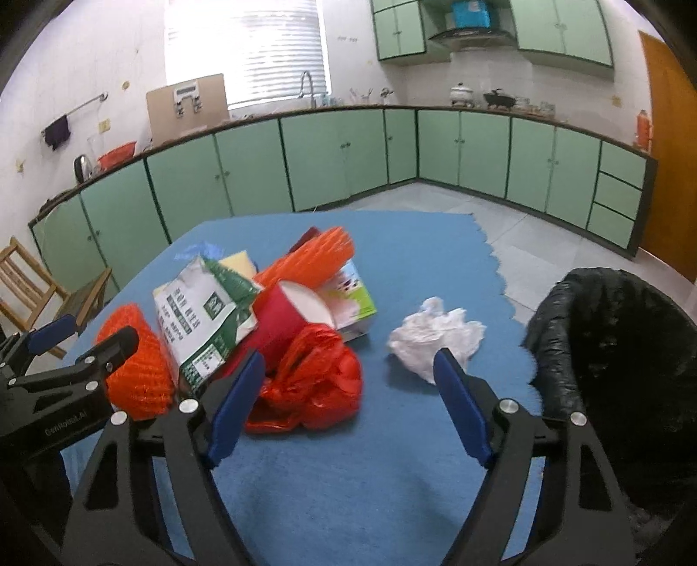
1. farther from camera: the surface at (321, 173) or the surface at (122, 285)?
surface at (321, 173)
2. Tell me whether the surface at (559, 240) is closer to the camera than the surface at (411, 477). (Y/N)
N
3. how far between the surface at (321, 173) and the surface at (438, 129)
In cm, please.
114.4
4. How far is the surface at (438, 129) from where the picture was taken? In cm, please.
196.8
5. is the surface at (556, 409) more distant from the lens than the surface at (256, 368)
(Y/N)
Y
6. Distance, the surface at (559, 240) to the surface at (122, 285)? In cm, please.
276.1
